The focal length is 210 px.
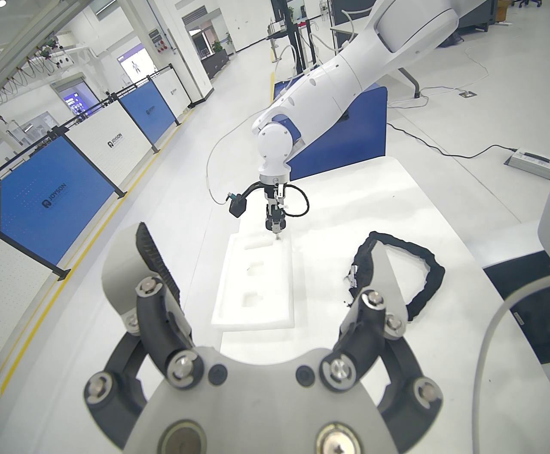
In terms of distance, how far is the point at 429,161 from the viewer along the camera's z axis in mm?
1476

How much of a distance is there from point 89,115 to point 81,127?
0.33m

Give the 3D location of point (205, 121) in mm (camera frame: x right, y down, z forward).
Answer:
(-1252, -2359, 4358)

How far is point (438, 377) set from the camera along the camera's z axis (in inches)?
12.65

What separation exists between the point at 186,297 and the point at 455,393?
4.706 ft

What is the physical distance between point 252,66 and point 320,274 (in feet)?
24.88

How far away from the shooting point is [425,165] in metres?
1.46

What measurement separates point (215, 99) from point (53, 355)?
19.354 ft

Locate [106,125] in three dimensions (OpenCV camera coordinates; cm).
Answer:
(-248.5, -166.9, 310.8)

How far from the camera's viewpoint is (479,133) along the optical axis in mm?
1462

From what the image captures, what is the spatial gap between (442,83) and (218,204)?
2.83 metres

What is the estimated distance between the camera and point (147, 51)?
4821mm

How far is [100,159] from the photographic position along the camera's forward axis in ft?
9.65

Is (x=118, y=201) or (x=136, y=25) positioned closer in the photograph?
(x=118, y=201)

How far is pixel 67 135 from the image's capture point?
253.0 centimetres

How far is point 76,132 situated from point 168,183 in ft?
4.67

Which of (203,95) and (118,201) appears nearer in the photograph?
(118,201)

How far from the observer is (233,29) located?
5.72 metres

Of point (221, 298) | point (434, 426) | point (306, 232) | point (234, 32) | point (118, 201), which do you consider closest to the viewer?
point (434, 426)

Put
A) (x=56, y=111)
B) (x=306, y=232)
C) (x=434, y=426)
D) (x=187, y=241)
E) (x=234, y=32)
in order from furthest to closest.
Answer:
(x=234, y=32), (x=56, y=111), (x=187, y=241), (x=306, y=232), (x=434, y=426)

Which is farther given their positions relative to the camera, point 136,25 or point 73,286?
point 136,25

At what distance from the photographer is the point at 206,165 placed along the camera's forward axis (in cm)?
256.9

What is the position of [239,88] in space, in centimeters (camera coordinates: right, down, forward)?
(-62.2, -363.2, 515.1)
